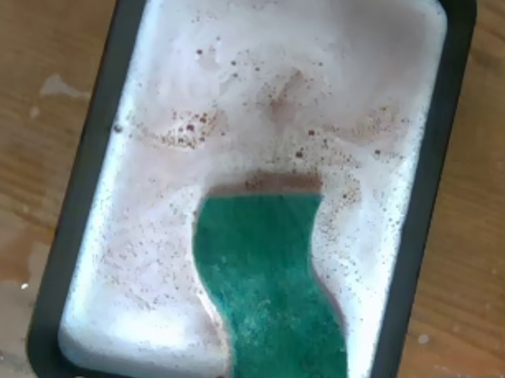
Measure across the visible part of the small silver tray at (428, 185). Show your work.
Actual size ≈ 19.5 cm
Edges: (83, 132), (433, 210)
Size in pixels = √((433 - 83)² + (210 - 132)²) = 359 px
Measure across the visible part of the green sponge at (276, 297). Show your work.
Actual size ≈ 5.8 cm
Edges: (217, 308), (322, 289)
Size in pixels = √((322 - 217)² + (308 - 289)²) = 107 px
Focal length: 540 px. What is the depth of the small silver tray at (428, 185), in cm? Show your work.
Distance from the camera = focal length × actual size / size in pixels = 540 × 19.5 / 359 = 29.3 cm
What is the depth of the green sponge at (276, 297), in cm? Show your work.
Distance from the camera = focal length × actual size / size in pixels = 540 × 5.8 / 107 = 29.3 cm
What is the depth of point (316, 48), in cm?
31.1
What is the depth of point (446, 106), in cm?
31.6
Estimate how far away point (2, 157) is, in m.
0.290
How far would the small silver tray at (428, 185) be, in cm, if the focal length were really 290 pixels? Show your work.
Distance from the camera = focal length × actual size / size in pixels = 290 × 19.5 / 359 = 15.8 cm
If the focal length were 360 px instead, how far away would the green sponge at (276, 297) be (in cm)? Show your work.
Distance from the camera = focal length × actual size / size in pixels = 360 × 5.8 / 107 = 19.5 cm
